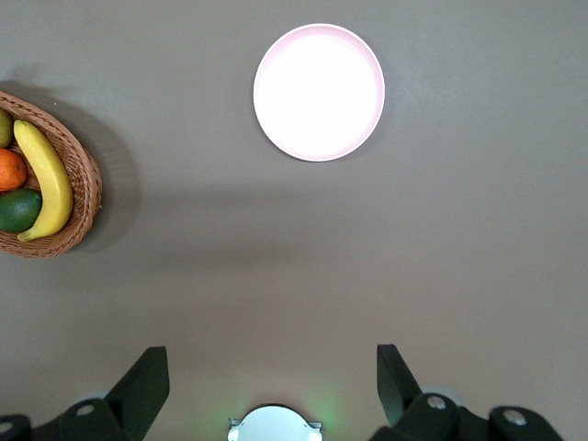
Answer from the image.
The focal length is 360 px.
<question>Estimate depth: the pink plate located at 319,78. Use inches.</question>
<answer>21.2 in</answer>
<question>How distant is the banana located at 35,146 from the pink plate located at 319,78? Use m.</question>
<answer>0.454 m</answer>
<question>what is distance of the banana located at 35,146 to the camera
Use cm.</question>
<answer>55.0 cm</answer>
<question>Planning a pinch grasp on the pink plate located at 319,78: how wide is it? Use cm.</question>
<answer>19.6 cm</answer>
